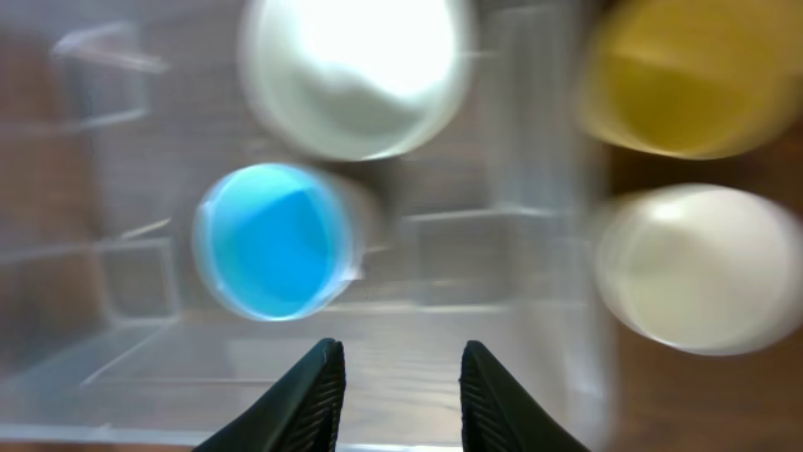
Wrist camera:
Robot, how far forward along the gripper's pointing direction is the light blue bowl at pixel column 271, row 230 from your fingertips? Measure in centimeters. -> 12.5 cm
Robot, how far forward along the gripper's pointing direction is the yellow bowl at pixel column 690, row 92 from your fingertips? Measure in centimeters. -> 13.7 cm
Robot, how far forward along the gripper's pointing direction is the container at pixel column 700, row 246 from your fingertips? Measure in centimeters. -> 10.3 cm
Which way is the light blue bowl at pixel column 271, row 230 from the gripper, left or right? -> Left
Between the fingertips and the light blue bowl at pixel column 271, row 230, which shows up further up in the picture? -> The light blue bowl at pixel column 271, row 230
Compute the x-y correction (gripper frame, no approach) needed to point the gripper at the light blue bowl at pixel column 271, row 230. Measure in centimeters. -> Left: 6.9 cm / down: 2.3 cm
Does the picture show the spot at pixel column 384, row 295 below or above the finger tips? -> Above
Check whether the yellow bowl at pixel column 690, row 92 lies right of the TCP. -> Yep
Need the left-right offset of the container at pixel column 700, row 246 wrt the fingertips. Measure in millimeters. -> Right: 146 mm
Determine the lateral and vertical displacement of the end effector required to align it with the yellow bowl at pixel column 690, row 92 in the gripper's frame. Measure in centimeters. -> Right: 14.3 cm / up: 4.8 cm
